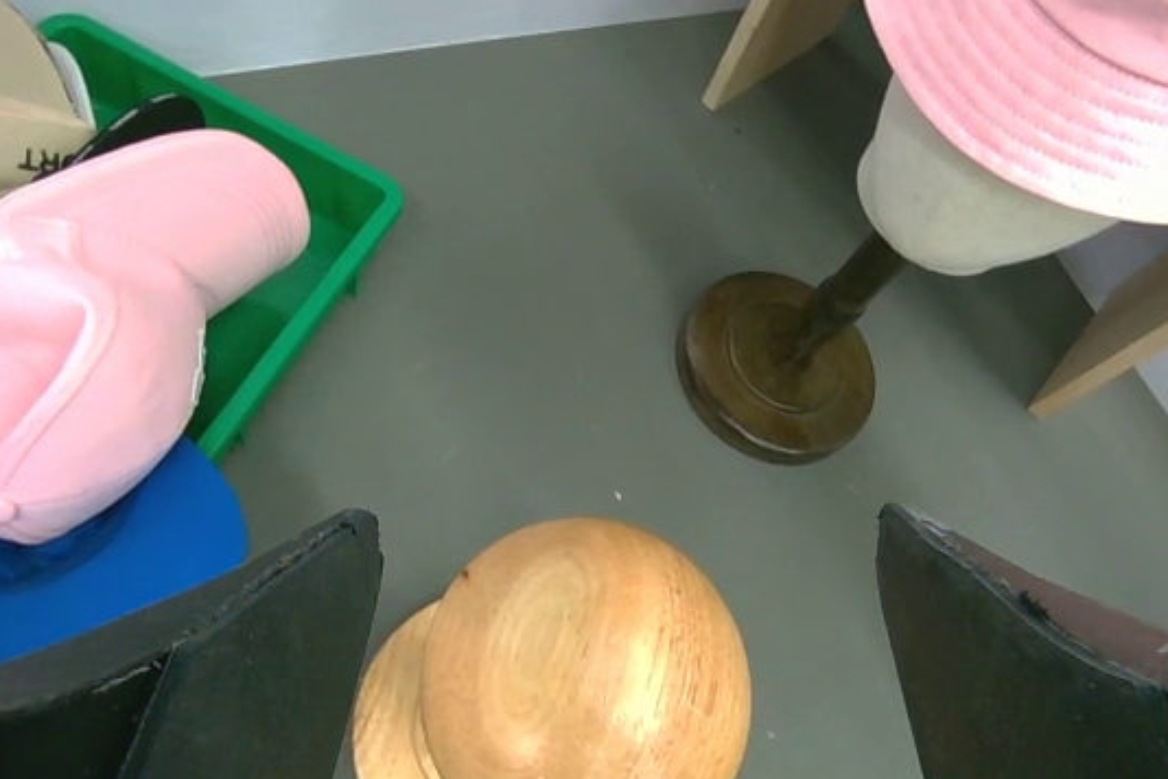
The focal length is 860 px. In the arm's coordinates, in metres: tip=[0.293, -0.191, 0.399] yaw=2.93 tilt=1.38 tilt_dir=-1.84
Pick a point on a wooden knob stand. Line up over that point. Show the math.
Wooden knob stand: at (576, 690)
Going straight down, the gripper lands at: (495, 691)
Gap right in the image ≈ 0.026 m
Gap up in the image ≈ 0.001 m
Image right, in the arm's axes = (cos(yaw), sin(yaw)) = (cos(2.93), sin(2.93)) = (-0.978, 0.210)
Image up, in the arm's axes = (-sin(yaw), cos(yaw)) = (-0.210, -0.978)
Move = gap right * image right + gap up * image up = 0.026 * (-0.978, 0.210) + 0.001 * (-0.210, -0.978) = (-0.026, 0.004) m
Target = tip + move = (0.293, -0.191) + (-0.026, 0.004) = (0.267, -0.187) m
Length of the move = sqrt((-0.026)^2 + 0.004^2) = 0.026 m
Lined up before moving (within 0.02 m)? 0.026 >= 0.02, so no
